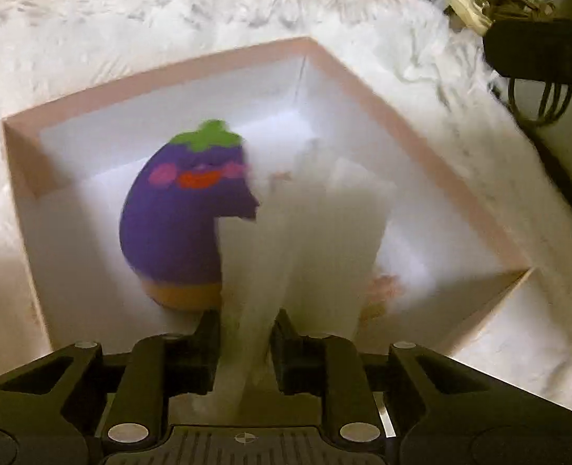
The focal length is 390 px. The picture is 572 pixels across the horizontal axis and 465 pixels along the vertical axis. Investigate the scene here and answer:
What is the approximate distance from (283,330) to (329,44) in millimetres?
289

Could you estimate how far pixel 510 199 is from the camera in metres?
0.309

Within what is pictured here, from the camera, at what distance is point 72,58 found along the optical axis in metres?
0.236

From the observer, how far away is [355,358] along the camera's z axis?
9.2 cm

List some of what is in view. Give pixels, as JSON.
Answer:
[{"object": "pink box", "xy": [158, 73]}, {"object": "purple eggplant plush", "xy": [179, 219]}]

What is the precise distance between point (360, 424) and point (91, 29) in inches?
11.83

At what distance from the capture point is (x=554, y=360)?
0.226m

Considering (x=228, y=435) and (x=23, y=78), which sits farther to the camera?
(x=23, y=78)

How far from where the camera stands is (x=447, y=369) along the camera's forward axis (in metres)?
0.083

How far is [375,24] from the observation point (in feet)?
1.071

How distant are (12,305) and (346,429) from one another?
0.216 meters

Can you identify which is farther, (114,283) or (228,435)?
(114,283)

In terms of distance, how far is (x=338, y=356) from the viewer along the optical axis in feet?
0.308

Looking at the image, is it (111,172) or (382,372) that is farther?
(111,172)

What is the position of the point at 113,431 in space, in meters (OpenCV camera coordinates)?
(-0.029, 0.035, 0.058)

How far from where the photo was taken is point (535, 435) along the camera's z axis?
0.180 feet

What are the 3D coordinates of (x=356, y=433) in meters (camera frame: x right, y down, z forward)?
(0.013, 0.036, 0.063)
